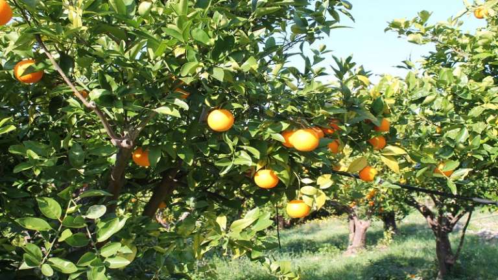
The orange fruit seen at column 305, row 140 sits 5.5 ft from the camera.
